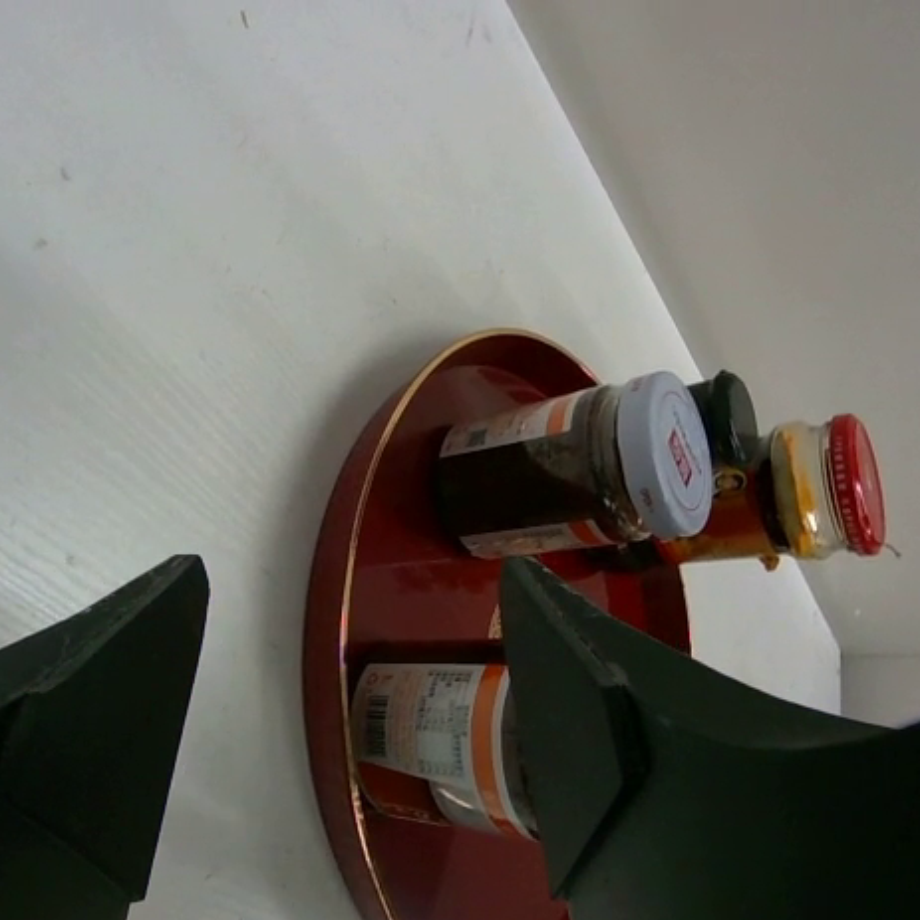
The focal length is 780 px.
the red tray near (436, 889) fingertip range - 19.5 cm
